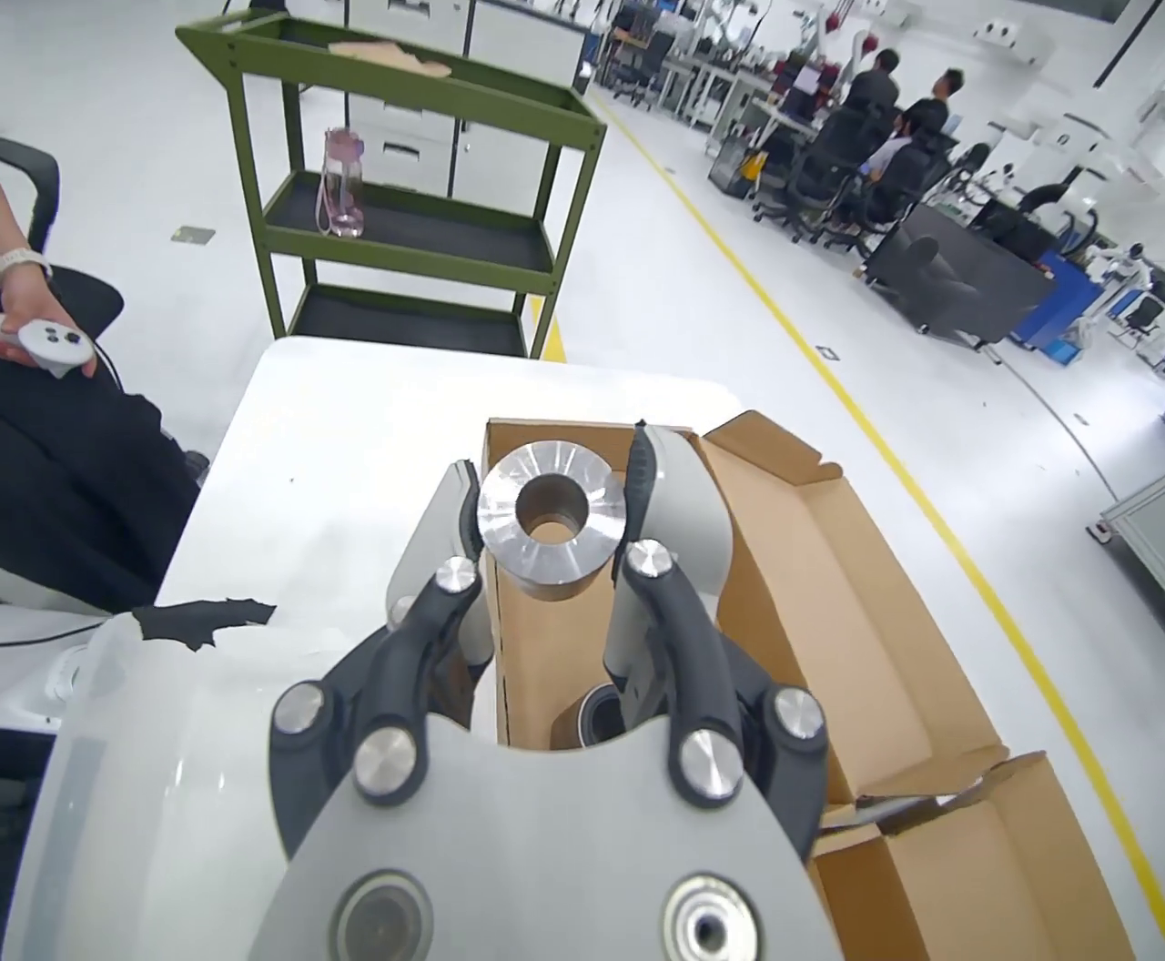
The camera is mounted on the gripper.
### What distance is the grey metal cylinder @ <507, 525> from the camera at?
10.7 cm

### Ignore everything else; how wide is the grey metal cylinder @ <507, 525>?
3.8 cm

